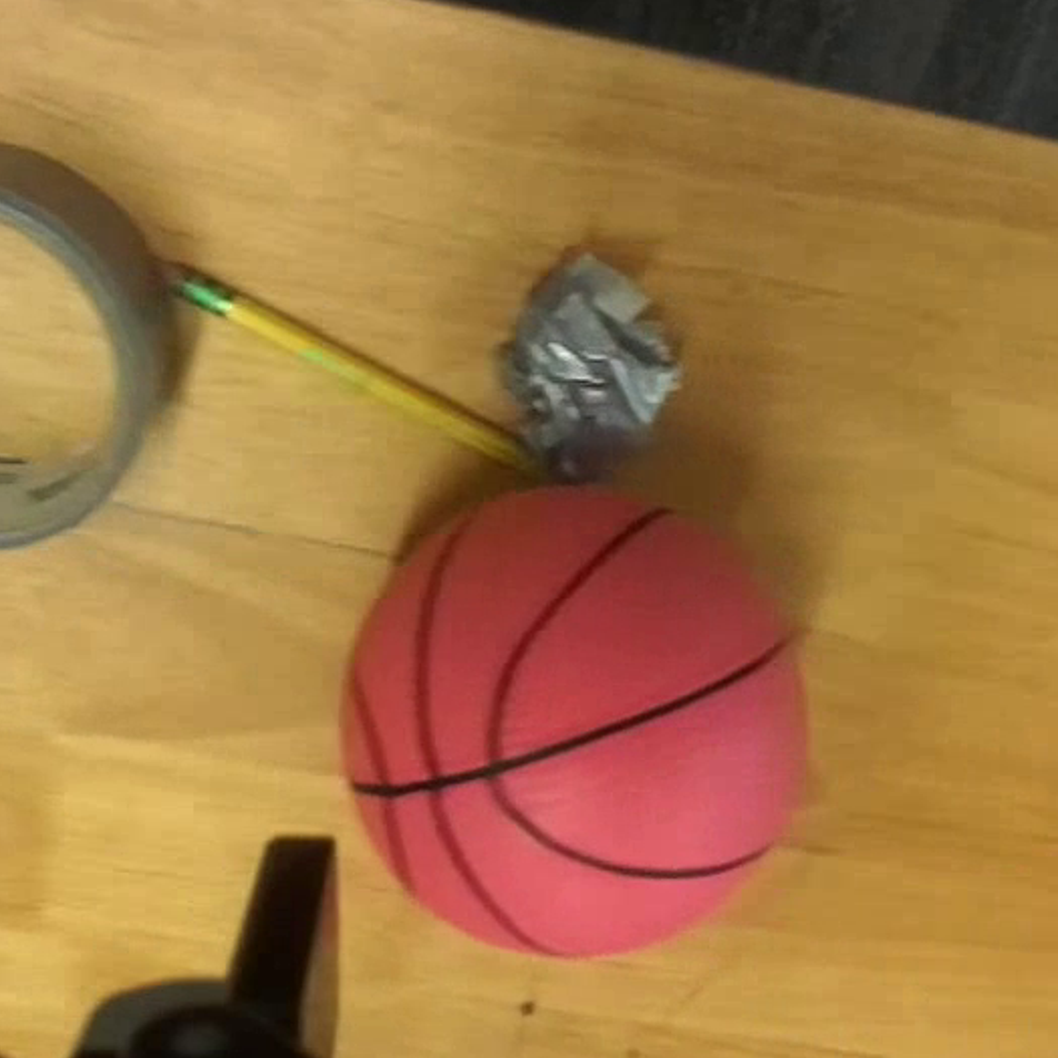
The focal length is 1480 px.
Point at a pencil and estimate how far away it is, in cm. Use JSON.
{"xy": [361, 365], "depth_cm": 39.2}
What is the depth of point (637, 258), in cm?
38.5
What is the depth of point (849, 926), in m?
0.491
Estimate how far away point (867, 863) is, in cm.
47.8
